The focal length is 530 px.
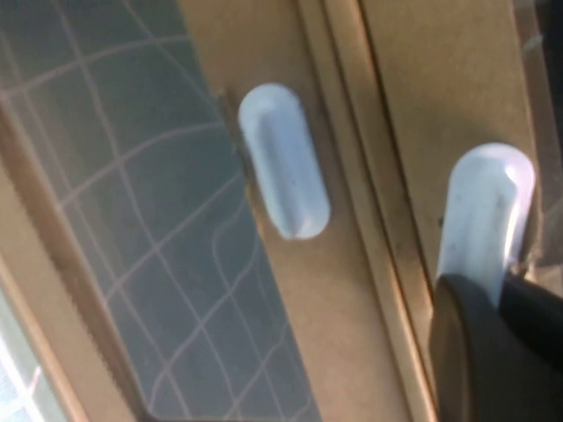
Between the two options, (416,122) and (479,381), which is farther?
(416,122)

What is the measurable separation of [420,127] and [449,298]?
33mm

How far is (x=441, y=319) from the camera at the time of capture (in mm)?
101

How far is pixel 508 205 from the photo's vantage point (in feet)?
0.326

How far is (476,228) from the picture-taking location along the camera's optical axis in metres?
0.103

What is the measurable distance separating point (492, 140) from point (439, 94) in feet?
0.043

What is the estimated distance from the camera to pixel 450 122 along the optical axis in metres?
0.102

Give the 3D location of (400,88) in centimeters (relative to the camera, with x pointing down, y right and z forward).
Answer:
(-2.5, 2.4, 10.3)

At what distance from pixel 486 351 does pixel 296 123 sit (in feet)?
0.189

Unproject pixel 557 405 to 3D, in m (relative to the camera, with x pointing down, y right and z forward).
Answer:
(0.022, 0.033, 0.063)

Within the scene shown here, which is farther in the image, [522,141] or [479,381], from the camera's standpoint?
[522,141]

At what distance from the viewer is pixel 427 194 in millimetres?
108

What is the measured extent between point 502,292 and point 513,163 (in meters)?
0.026

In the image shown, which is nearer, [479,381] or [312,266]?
[479,381]

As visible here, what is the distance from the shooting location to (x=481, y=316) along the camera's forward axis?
93 mm

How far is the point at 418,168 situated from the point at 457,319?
32 mm

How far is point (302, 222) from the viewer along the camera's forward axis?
0.390ft

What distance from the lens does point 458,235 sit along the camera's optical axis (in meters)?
0.104

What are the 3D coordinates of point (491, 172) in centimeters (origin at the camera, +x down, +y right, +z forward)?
(-0.8, 4.0, 9.8)

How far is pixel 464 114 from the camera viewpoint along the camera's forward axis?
0.330 ft
